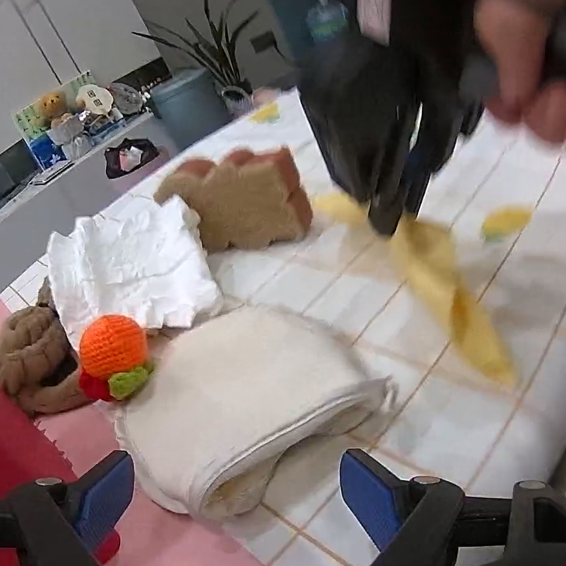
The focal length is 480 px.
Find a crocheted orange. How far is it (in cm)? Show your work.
Location: (113, 346)
Opposite edges: (115, 314), (115, 402)
Apparent span = 402 - 314 = 88 px
Real span: about 5.1 cm
Distance from the camera = focal length * real span / apparent span = 480 * 5.1 / 88 = 27.8 cm
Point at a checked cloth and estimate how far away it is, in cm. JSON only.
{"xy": [551, 327], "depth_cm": 19.7}
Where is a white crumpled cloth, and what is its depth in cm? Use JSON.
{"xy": [131, 269], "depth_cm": 33.9}
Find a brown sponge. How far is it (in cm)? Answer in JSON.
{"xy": [241, 204], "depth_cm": 33.5}
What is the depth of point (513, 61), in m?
0.111
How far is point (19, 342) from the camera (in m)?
0.315
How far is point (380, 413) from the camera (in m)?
0.207
